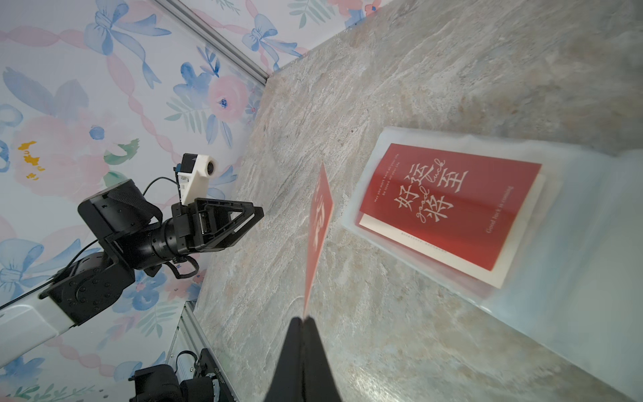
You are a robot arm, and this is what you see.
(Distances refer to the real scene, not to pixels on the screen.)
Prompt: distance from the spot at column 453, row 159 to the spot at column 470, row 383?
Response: ~19.7 centimetres

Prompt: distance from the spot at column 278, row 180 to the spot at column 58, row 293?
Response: ~37.0 centimetres

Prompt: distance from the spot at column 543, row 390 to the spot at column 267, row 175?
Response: ~52.0 centimetres

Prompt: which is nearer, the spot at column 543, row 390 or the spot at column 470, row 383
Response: the spot at column 543, row 390

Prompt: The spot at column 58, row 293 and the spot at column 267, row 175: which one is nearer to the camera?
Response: the spot at column 58, row 293

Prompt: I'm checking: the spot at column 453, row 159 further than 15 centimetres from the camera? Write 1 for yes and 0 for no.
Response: 1

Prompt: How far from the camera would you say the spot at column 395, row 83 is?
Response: ~35.6 centimetres

